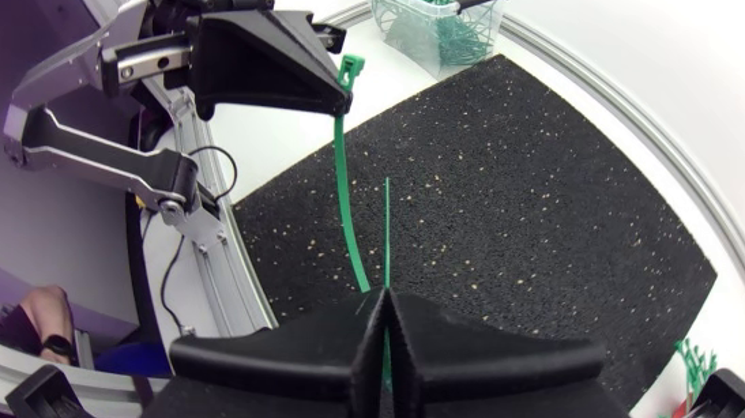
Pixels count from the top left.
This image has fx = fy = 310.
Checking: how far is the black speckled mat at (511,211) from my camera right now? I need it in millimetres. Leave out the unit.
398
